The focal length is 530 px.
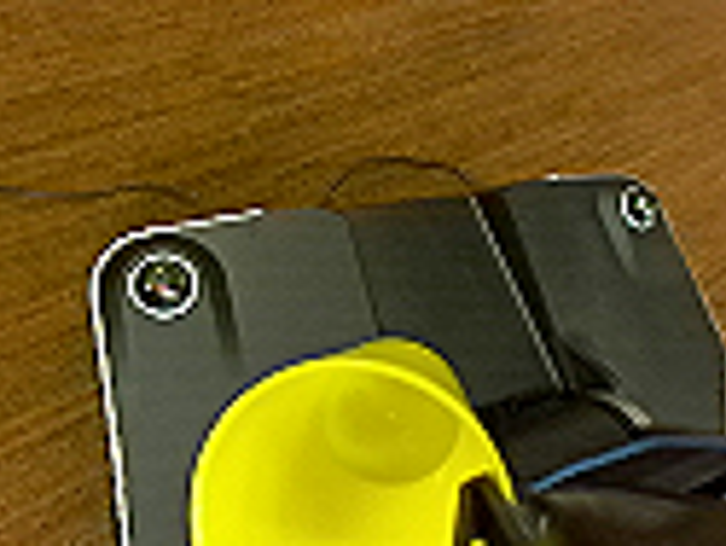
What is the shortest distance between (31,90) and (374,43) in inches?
19.99

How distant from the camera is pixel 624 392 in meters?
0.537

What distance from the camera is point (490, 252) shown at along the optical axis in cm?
60.3

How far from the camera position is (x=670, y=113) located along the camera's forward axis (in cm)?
97.1

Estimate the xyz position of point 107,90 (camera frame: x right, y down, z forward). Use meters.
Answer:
(-0.366, -0.264, 0.792)

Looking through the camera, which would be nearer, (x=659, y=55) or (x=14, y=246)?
(x=14, y=246)

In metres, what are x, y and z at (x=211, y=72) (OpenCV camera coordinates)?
(-0.247, -0.332, 0.894)

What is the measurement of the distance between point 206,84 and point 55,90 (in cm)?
20.5

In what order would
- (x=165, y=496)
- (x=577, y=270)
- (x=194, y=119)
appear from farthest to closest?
1. (x=194, y=119)
2. (x=577, y=270)
3. (x=165, y=496)

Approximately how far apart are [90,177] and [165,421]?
419 mm

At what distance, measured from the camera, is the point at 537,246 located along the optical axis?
57.5 centimetres

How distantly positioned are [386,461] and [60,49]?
84.4cm

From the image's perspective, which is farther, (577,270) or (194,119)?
(194,119)

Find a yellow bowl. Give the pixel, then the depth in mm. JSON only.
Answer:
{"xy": [339, 450], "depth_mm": 187}

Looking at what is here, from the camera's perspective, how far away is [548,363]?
1.811ft

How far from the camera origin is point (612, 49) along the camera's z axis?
37.89 inches

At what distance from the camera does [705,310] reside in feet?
2.024

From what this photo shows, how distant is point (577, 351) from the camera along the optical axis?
1.763ft
